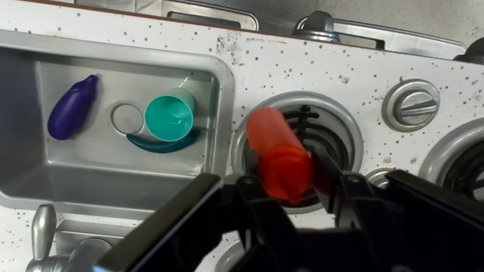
Prompt: Would moving the teal cup leftward in the camera view bring it horizontally closer to the red sauce bottle located at (269, 130)?
A. yes
B. no
Response: B

Prompt: If the camera may only move in a straight line, which of the red sauce bottle located at (269, 130) or the purple eggplant is the longer trip to bump?
A. the purple eggplant
B. the red sauce bottle
Response: A

Prompt: Taking error as where the robot ended minus where it should be, in image x increasing rightward: if it should be at the red sauce bottle located at (269, 130) but ended at the purple eggplant, is the error negative or positive?
A. negative
B. positive
Response: A

Prompt: If you push the purple eggplant toward the centre of the photo, on which side of it are you, left or right?
A. left
B. right
Response: A

Prompt: A robot reported the red sauce bottle located at (269, 130) as the more distant object compared with the teal cup. Was that report accurate?
A. yes
B. no
Response: B

